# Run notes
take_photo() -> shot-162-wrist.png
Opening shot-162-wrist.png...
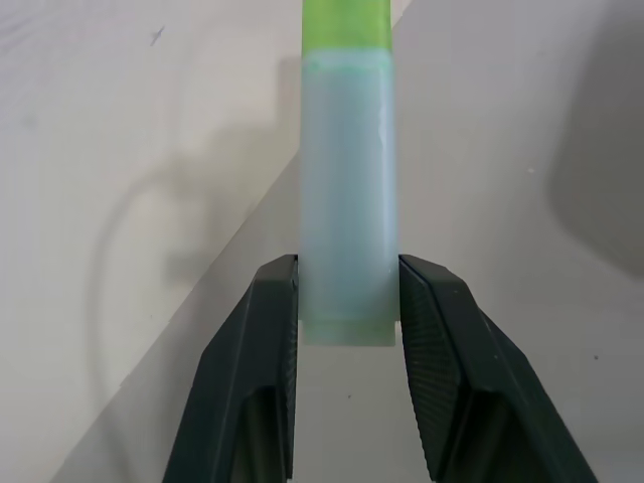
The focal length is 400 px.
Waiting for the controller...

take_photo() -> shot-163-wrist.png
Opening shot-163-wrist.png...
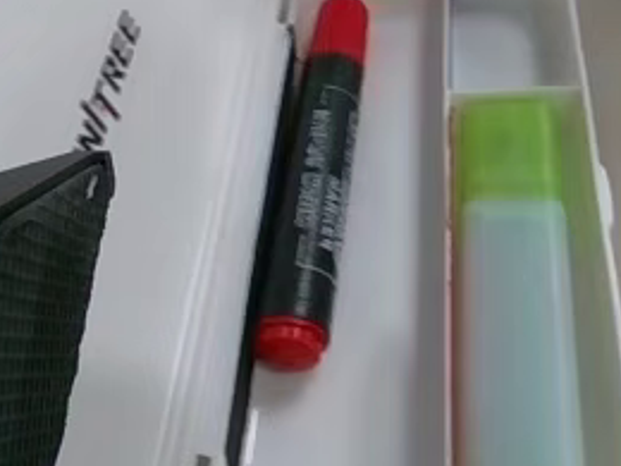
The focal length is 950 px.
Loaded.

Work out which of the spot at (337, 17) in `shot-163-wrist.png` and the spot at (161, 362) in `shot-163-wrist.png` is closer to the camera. the spot at (161, 362) in `shot-163-wrist.png`
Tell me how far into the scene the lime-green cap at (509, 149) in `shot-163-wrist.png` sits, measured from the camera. 23.1 cm
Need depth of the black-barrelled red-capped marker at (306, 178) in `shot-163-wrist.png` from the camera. 23.5 cm
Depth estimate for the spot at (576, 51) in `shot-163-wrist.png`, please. 25.0 cm
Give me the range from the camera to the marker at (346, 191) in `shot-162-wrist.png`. 9.4 cm
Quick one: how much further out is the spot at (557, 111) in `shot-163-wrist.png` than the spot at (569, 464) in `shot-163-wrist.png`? 5.3 cm
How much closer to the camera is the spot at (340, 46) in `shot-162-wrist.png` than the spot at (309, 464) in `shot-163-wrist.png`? 10.1 cm
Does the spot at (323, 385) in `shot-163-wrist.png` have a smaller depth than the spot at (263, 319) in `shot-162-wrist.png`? no
